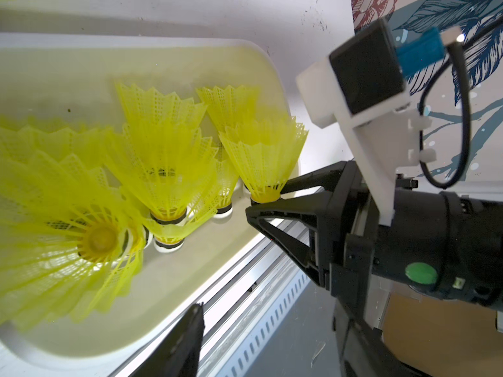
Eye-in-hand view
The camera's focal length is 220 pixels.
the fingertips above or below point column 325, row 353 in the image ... above
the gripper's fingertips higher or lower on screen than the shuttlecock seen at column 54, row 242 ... lower
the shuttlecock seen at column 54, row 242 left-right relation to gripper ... left
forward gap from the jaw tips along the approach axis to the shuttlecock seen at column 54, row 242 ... 3.1 centimetres
